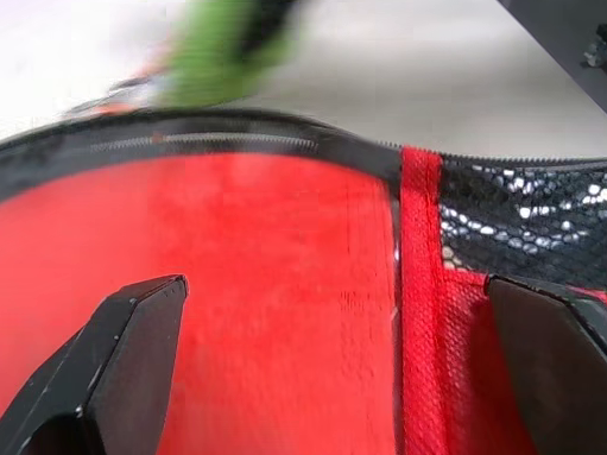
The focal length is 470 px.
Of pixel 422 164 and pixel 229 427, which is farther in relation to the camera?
pixel 422 164

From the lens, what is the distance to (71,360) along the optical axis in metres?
0.06

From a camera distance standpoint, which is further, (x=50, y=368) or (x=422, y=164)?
(x=422, y=164)

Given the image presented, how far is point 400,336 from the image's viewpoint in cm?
10.7

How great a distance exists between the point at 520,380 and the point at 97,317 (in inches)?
2.95

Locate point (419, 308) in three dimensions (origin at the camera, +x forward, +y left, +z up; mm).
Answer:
(110, -27, -19)

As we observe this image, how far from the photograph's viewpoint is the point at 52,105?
0.651 feet

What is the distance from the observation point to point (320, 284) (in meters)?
0.12

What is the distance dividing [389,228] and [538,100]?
0.11 metres

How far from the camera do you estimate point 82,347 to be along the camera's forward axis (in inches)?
2.60

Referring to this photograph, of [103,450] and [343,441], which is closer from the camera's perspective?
[103,450]

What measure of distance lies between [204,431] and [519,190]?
9.9 cm

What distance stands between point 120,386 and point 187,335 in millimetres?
48

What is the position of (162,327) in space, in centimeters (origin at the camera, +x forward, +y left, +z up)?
(8.6, 2.6, -1.9)

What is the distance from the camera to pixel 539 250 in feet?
0.39

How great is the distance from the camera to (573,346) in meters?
0.07

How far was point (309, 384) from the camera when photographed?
101 mm

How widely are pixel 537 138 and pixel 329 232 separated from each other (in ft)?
0.31

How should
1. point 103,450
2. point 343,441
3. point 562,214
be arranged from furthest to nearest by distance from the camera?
point 562,214, point 343,441, point 103,450

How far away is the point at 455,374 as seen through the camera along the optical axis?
3.84 inches

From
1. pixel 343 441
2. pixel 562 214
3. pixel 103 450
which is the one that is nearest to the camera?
pixel 103 450

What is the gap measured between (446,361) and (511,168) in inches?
2.27

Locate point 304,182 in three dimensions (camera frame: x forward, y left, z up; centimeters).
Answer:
(15.0, 0.0, 1.4)
